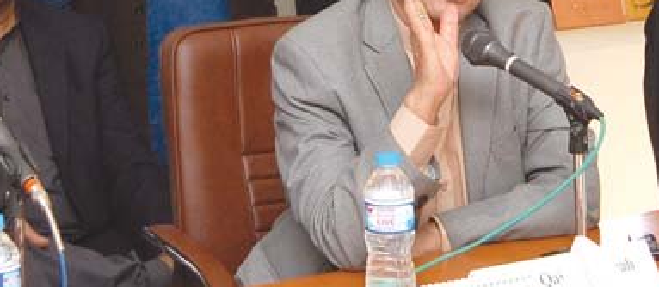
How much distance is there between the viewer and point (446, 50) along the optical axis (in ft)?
9.16

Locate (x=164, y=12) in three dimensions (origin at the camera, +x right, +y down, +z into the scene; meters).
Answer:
(-0.37, -0.30, 3.88)

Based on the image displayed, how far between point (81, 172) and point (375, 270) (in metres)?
1.32

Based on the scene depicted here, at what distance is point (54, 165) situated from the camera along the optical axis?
3.64 metres

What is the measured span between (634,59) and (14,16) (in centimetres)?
215

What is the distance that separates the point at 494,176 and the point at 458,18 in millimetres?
286

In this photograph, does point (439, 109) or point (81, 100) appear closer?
point (439, 109)

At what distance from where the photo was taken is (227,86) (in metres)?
3.25

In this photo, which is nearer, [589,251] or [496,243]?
[589,251]

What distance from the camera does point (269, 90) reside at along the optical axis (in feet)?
10.8

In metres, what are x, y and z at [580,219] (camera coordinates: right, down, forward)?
(0.39, 0.12, 2.60)

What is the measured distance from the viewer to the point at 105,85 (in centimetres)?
375

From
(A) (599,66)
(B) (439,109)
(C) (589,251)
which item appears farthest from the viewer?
(A) (599,66)

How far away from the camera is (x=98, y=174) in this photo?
12.2 ft

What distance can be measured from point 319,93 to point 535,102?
411 mm

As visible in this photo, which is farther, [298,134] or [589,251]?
[298,134]

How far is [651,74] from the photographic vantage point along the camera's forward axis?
4.01m

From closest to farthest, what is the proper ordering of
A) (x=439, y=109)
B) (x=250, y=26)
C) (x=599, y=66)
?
(x=439, y=109), (x=250, y=26), (x=599, y=66)

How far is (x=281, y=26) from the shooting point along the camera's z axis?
3.32 metres

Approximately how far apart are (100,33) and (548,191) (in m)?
1.29

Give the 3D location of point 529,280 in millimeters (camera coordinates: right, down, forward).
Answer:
(252, 174, 2130)

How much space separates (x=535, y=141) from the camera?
3028 millimetres
